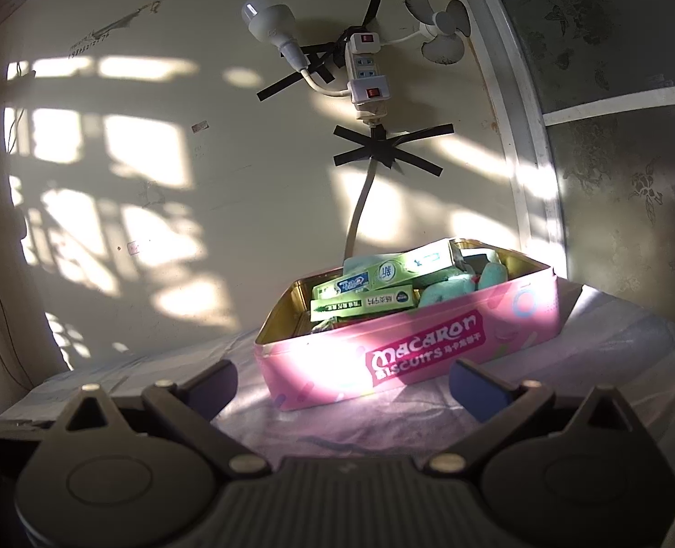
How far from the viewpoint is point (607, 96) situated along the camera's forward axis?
0.33 metres

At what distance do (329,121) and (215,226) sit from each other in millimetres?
281

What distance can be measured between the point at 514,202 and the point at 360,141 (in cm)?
33.8

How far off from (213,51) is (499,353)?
68.2 cm

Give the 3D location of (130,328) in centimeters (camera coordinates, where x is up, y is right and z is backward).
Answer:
(-11.4, -44.5, -62.0)

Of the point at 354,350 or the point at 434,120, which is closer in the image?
the point at 354,350

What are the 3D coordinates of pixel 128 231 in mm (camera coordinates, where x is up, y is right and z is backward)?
(87, -415, -578)

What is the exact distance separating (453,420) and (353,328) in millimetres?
114

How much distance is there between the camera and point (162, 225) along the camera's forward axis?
583mm

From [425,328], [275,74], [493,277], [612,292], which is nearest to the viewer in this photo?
[425,328]

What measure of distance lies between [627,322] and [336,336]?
30.3cm

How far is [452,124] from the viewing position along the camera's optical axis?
0.58 meters

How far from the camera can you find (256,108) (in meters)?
0.55

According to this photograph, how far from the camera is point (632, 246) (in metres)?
0.38

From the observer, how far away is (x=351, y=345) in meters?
0.29

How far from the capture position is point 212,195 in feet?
1.90

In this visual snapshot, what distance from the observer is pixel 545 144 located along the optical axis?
1.682 feet

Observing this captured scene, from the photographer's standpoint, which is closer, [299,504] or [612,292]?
[299,504]

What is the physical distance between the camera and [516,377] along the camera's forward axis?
0.828ft

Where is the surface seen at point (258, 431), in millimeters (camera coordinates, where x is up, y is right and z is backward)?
(-146, -75, -286)

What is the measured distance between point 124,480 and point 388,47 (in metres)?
0.70

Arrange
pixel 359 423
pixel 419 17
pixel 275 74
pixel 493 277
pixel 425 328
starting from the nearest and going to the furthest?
pixel 359 423 → pixel 425 328 → pixel 493 277 → pixel 419 17 → pixel 275 74

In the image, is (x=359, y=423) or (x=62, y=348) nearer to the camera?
(x=359, y=423)
